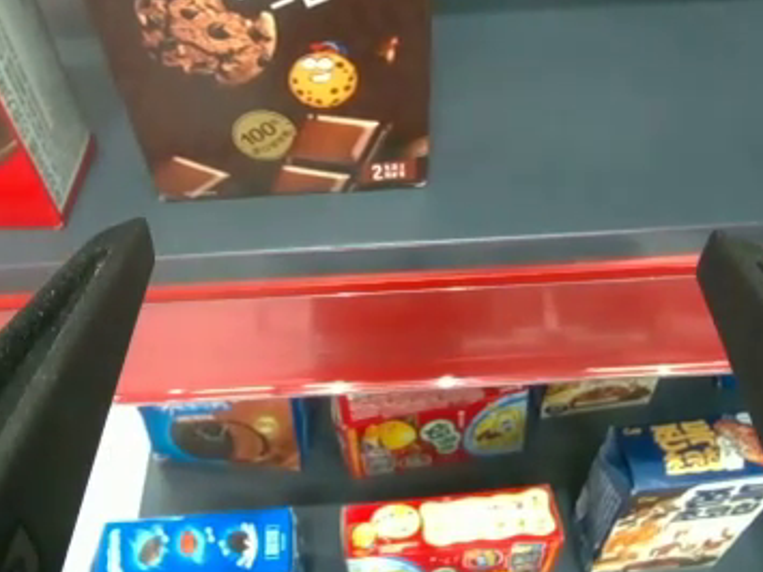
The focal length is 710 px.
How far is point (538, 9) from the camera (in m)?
0.292
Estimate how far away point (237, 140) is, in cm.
21.1
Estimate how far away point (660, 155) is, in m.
0.237
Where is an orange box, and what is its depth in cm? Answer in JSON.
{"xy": [458, 542], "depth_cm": 44.9}
